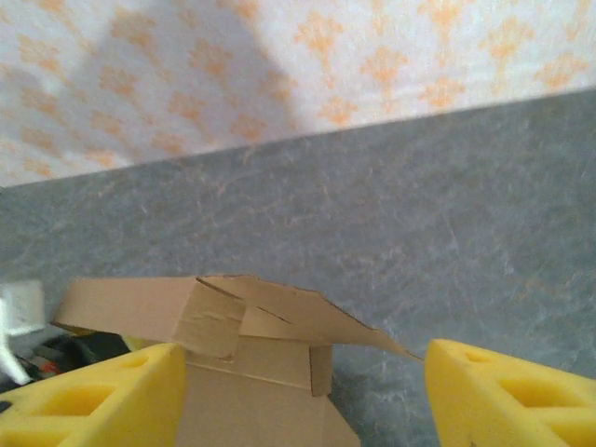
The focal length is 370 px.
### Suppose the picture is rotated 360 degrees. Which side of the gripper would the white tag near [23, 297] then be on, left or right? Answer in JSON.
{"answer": "left"}

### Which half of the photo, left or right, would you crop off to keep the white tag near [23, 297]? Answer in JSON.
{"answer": "right"}

